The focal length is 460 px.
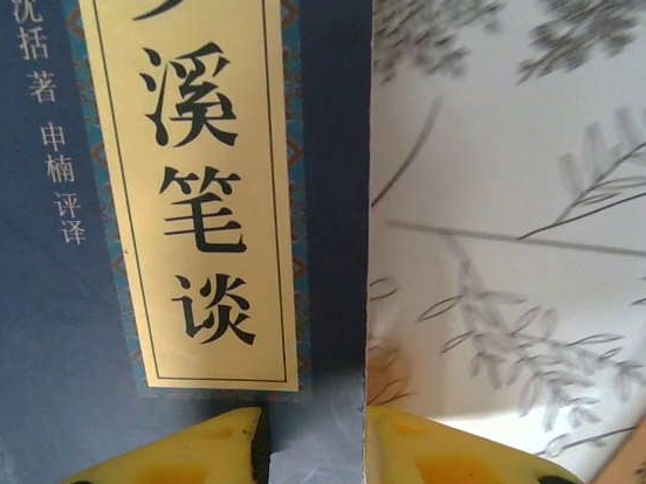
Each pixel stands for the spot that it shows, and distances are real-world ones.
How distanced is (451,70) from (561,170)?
25 mm

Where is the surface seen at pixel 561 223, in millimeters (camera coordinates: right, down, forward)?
(42, -3, 81)

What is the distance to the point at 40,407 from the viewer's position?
9.3cm

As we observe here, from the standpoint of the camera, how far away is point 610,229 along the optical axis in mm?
81

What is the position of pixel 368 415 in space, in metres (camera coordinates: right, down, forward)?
(0.008, 0.032, 0.085)

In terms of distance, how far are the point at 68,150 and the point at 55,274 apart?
2.4 centimetres

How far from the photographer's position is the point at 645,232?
8.0cm

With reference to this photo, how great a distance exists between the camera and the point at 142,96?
0.229 feet

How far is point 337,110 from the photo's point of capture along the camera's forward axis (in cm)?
6.9

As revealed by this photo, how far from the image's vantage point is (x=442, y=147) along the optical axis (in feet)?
0.256

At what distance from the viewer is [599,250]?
8.2 centimetres

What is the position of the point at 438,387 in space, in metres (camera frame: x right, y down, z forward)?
(0.024, 0.030, 0.093)

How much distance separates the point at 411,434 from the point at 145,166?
0.063m

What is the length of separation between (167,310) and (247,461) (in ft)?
0.099

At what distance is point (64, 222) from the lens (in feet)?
0.257

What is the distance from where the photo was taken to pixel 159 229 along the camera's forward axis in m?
0.077

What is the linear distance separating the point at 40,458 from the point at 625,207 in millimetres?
128

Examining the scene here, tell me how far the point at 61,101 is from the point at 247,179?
3.2 centimetres
